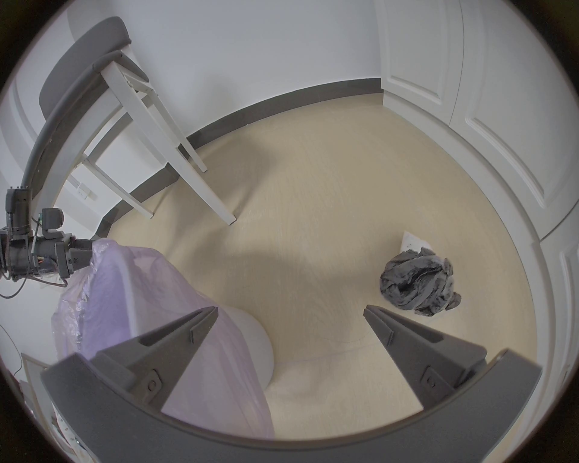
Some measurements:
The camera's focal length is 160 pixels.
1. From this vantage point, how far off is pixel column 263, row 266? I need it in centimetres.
31.9 cm
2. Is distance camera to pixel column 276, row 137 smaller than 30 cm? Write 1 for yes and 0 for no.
0
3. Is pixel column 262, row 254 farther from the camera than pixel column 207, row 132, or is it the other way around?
pixel column 207, row 132
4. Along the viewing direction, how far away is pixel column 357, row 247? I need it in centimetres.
28.8 cm
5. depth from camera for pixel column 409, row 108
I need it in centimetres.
40.9 cm
